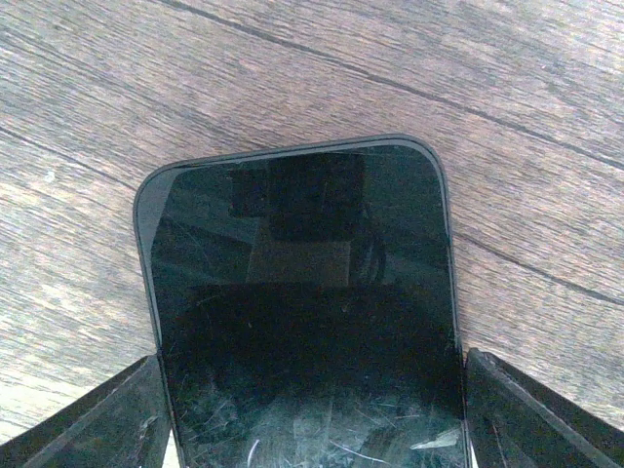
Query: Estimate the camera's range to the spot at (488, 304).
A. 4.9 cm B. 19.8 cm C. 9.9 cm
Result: C.
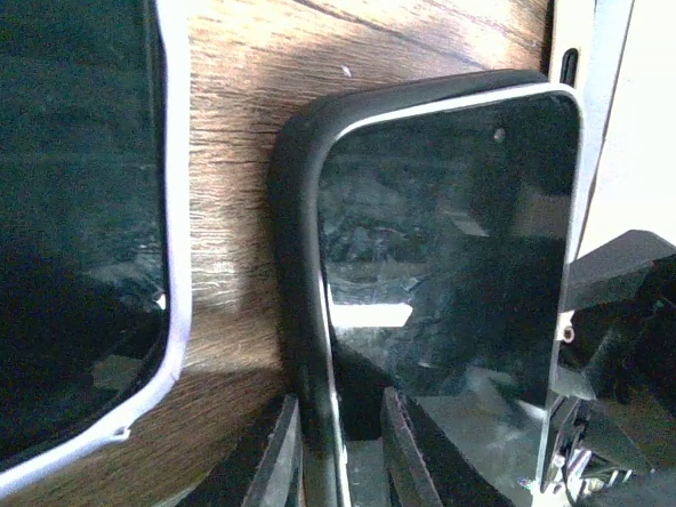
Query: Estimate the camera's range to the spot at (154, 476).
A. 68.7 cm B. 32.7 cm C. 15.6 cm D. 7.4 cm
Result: D.
